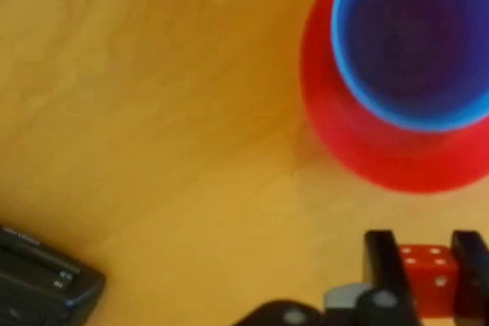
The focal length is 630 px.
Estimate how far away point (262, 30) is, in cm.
33.0
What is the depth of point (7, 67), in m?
0.333
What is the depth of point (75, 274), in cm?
34.3
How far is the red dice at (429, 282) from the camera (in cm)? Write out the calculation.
Physical size: about 1.8 cm
Endpoints: (429, 245), (429, 317)
Apparent size = 317 - 245 = 72 px
Distance = focal length * physical size / apparent size = 630 * 1.8 / 72 = 15.8 cm
